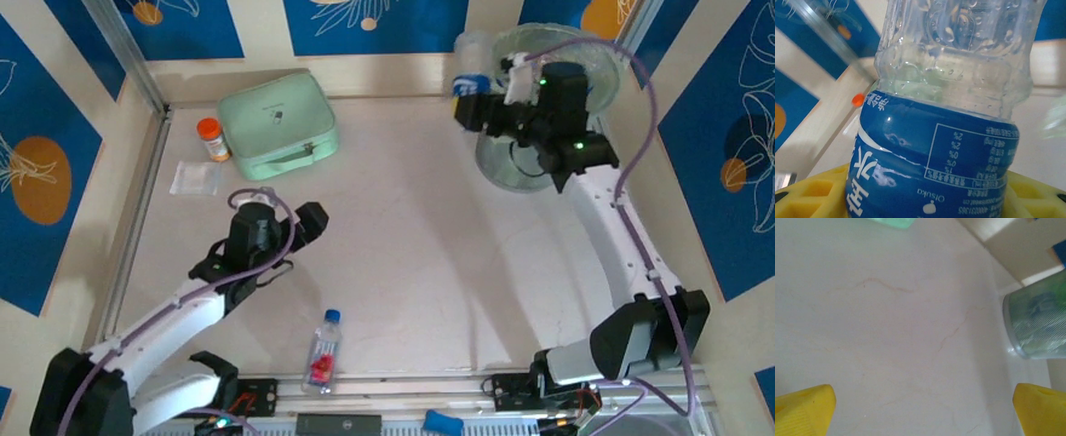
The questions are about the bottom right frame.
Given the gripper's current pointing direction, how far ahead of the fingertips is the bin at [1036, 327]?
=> 32.5 cm ahead.
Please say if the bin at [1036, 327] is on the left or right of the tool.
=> Confirmed: right.
